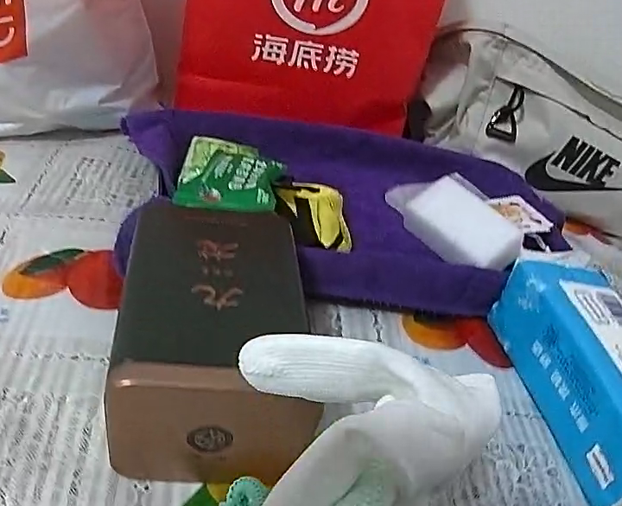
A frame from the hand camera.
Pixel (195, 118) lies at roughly 44 centimeters from the camera.
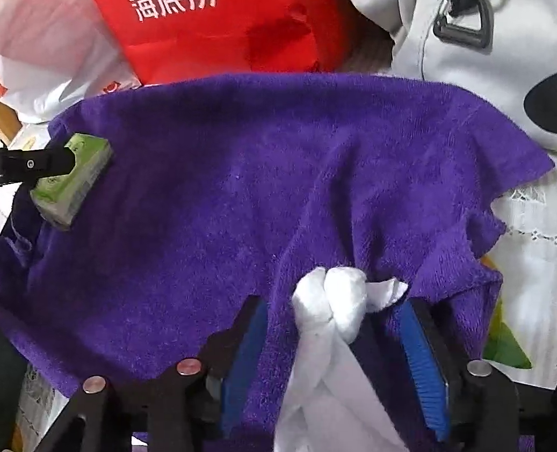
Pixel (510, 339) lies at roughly 12 centimeters from the camera.
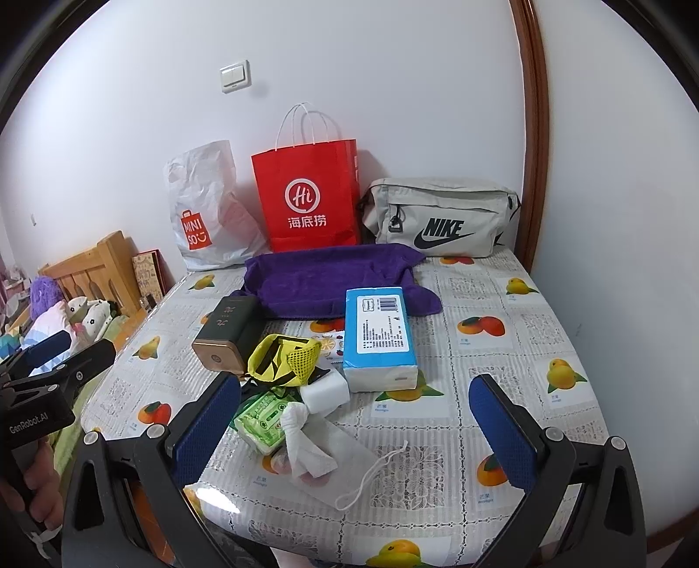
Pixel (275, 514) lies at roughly 21 centimeters from the camera.
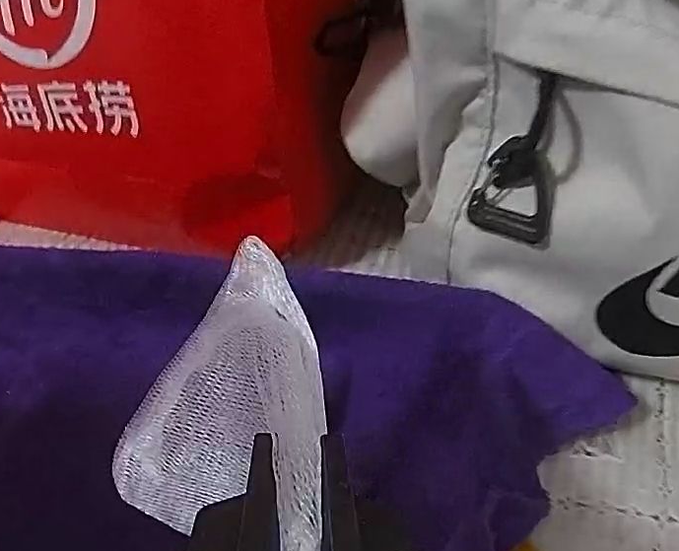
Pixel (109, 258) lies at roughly 27 centimeters from the camera.
